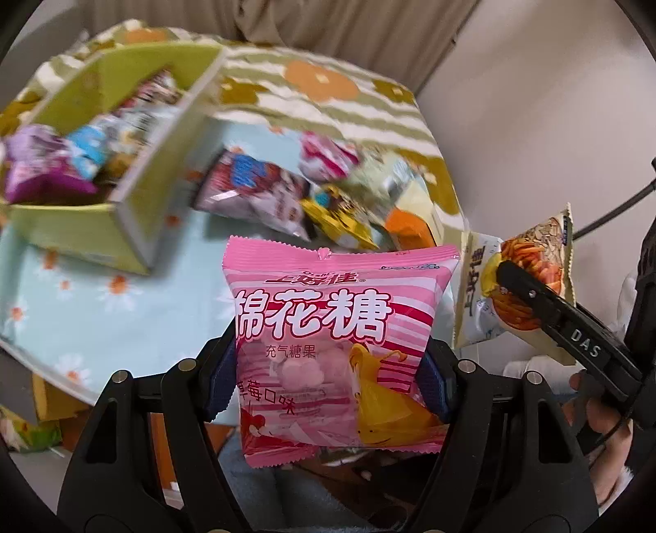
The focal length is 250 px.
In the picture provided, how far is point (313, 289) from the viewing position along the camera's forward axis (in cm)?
9.4

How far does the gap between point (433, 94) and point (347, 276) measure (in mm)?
1407

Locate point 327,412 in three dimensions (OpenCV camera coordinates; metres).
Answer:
(0.000, 0.058, 0.077)

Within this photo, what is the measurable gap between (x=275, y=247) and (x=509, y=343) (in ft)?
2.712

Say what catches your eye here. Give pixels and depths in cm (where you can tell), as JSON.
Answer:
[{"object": "green box", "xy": [123, 164], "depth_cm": 20.2}, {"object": "daisy-print counter", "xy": [82, 312]}, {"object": "pink marshmallow bag", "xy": [332, 340], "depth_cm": 8.2}]

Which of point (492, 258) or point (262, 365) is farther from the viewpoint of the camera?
point (492, 258)

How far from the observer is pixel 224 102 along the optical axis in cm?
60.5

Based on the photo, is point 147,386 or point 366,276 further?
point 366,276

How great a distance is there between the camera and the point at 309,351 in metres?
0.082

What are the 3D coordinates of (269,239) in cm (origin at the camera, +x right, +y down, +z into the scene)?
(-6.7, -1.3, 29.1)

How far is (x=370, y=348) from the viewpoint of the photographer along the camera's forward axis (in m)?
0.080

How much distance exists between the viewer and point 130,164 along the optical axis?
8.11 inches

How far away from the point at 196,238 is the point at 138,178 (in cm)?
11.9

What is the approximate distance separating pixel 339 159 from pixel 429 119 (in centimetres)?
111.2

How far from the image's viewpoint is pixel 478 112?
79.6cm

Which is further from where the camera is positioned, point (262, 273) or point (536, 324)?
point (536, 324)

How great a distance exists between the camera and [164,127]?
16.6 centimetres

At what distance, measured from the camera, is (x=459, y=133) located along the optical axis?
91.7 centimetres
